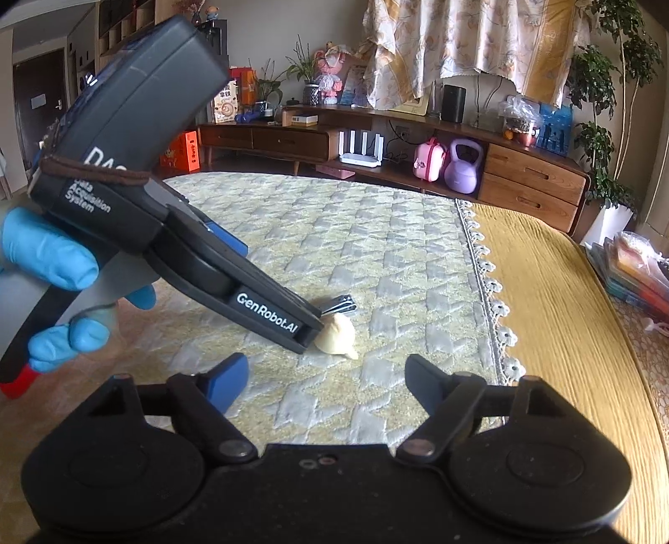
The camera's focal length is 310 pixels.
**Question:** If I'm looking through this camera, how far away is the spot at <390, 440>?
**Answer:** The range from the camera to the spot at <390, 440> is 6.3 in.

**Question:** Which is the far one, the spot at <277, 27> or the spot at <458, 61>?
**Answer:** Of the spot at <277, 27> and the spot at <458, 61>, the one farther from the camera is the spot at <277, 27>.

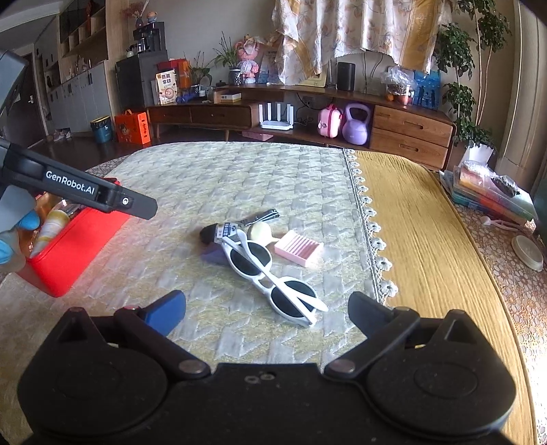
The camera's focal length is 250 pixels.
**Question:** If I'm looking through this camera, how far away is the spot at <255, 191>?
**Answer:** The range from the camera to the spot at <255, 191> is 15.6 in.

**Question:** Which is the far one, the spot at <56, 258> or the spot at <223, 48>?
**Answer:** Of the spot at <56, 258> and the spot at <223, 48>, the one farther from the camera is the spot at <223, 48>.

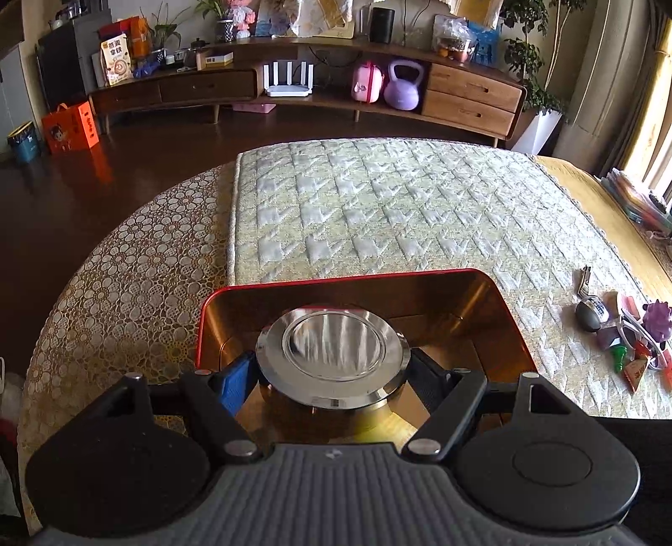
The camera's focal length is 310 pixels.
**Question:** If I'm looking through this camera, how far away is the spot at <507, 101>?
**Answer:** The range from the camera to the spot at <507, 101> is 48.2 in.

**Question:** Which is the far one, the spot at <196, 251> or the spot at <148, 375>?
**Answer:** Of the spot at <196, 251> and the spot at <148, 375>, the one farther from the camera is the spot at <196, 251>.

